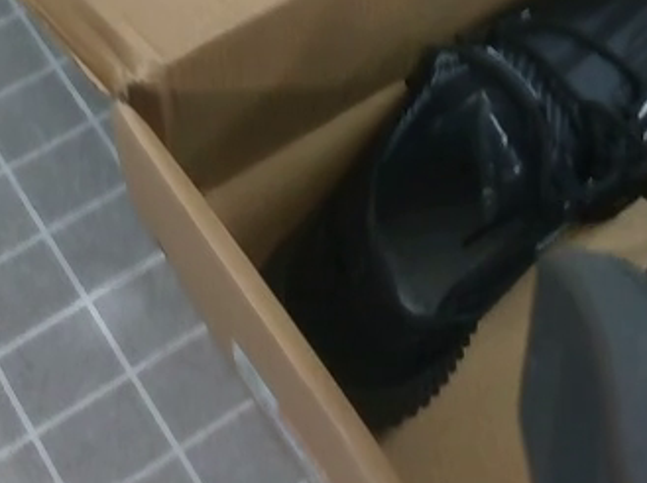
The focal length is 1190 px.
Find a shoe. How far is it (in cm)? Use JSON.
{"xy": [524, 126], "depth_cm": 47.6}
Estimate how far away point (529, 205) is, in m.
0.472
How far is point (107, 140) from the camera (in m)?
0.581
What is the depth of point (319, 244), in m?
0.496
